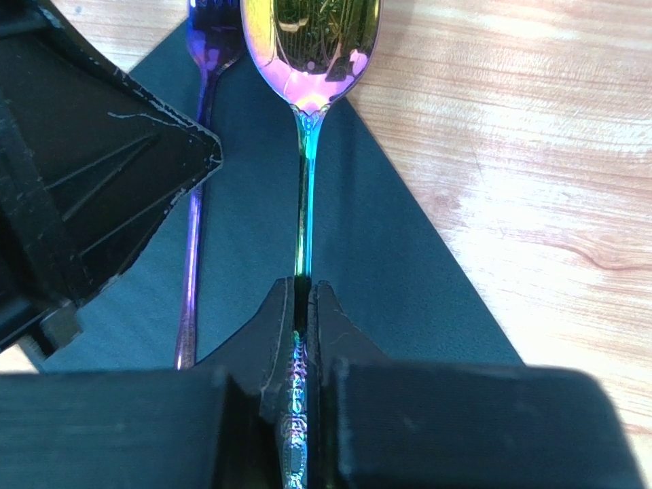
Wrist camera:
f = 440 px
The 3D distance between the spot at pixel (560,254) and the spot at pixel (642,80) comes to 0.062 m.
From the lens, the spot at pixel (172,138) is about 0.137 m away.
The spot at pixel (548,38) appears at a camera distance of 0.149 m.
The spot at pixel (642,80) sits 0.148 m from the camera.
